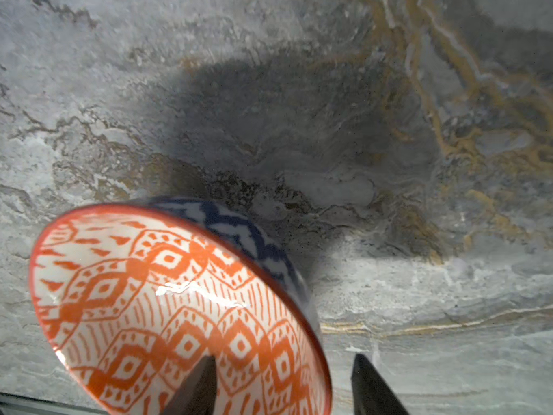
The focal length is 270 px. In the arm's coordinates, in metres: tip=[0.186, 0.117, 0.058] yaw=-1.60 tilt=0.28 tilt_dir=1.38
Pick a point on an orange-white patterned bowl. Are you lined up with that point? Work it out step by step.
Orange-white patterned bowl: at (163, 282)
Going straight down, the gripper lands at: (307, 278)
Gap right in the picture ≈ -0.071 m
Gap up in the picture ≈ -0.002 m
Picture right, in the arm's axes = (cos(yaw), sin(yaw)) = (cos(-1.60), sin(-1.60)) = (-0.029, -1.000)
Picture up, in the arm's axes = (-sin(yaw), cos(yaw)) = (1.000, -0.029)
Move = gap right × picture right + gap up × picture up = -0.071 × (-0.029, -1.000) + (-0.002) × (1.000, -0.029) = (0.000, 0.071) m
New position = tip + move = (0.186, 0.117) + (0.000, 0.071) = (0.186, 0.188) m
Distance to move = √(0.000² + 0.071²) = 0.071 m
Lined up (within 0.02 m)? 0.071 ≥ 0.02, so no
